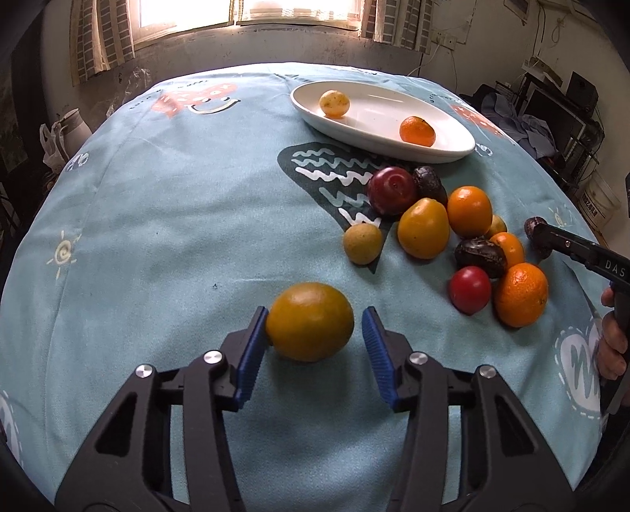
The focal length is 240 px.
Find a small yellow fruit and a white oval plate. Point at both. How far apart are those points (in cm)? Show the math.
Small yellow fruit: at (362, 239), depth ≈ 14.4 cm
White oval plate: at (370, 125), depth ≈ 27.9 cm
Difference across the image ≈ 16.1 cm
Depth difference = 27.9 - 14.4 = 13.5 cm
Total distance = √(difference across the image² + depth difference²) = √(16.1² + 13.5²) = 21.0 cm
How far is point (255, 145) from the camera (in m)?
0.225
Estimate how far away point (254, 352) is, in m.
0.088
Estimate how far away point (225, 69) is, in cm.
44.8
